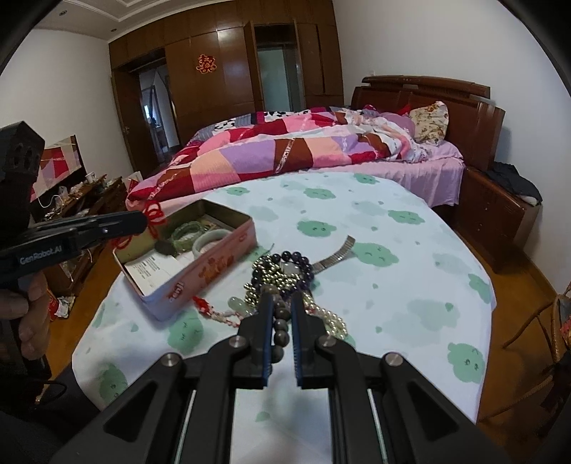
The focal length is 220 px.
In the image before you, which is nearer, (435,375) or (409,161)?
(435,375)

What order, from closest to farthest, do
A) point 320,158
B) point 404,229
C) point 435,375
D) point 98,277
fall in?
point 435,375 < point 404,229 < point 320,158 < point 98,277

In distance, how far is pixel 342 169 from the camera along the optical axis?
0.96 metres

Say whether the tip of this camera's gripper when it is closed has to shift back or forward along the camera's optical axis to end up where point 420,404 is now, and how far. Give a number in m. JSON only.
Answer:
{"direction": "back", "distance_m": 0.084}

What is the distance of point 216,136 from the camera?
3.761ft

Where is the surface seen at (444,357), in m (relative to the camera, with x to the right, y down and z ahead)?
(0.165, 0.113, 0.148)

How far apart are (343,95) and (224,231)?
364.8 centimetres

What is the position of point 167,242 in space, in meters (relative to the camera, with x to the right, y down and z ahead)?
(-0.202, -0.001, 0.361)

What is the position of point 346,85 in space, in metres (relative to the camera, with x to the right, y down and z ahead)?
(1.067, -2.488, 2.662)

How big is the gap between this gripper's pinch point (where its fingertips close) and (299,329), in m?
0.04

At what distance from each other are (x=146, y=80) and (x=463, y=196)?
5032mm

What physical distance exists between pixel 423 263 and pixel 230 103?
3.35 meters

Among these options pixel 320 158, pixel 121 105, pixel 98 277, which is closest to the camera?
pixel 320 158

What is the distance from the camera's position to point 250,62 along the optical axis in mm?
2319

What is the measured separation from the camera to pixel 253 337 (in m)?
0.08

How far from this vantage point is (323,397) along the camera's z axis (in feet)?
0.50

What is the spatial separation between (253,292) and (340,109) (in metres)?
2.43

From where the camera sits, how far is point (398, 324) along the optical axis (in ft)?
0.65

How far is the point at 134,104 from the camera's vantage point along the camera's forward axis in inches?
100.75

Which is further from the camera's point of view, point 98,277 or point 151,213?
point 98,277

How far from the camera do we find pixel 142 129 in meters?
2.94

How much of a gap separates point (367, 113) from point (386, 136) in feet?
2.92

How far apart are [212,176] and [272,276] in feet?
2.55

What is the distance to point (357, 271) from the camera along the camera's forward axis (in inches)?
10.74

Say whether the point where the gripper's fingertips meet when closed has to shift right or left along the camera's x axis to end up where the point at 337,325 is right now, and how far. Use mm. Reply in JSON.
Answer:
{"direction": "right", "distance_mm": 59}

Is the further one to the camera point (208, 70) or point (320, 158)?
point (208, 70)

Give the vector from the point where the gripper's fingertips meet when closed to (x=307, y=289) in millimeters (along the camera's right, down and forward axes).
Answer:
(33, 17, 120)
